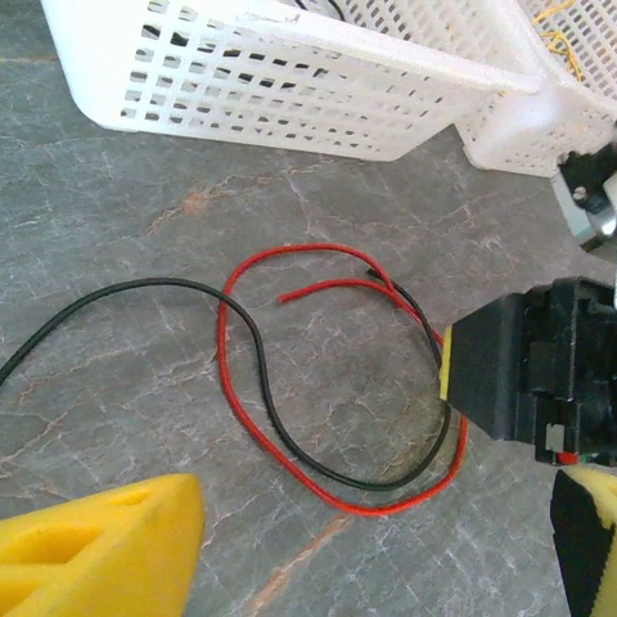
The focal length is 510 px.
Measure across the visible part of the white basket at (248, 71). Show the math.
Actual size ≈ 22.7 cm
Opposite edges: (67, 80), (536, 80)
Size in pixels = 536 - 67 = 469 px
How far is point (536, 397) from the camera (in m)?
0.181
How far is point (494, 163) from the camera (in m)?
0.391
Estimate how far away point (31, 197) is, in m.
0.214
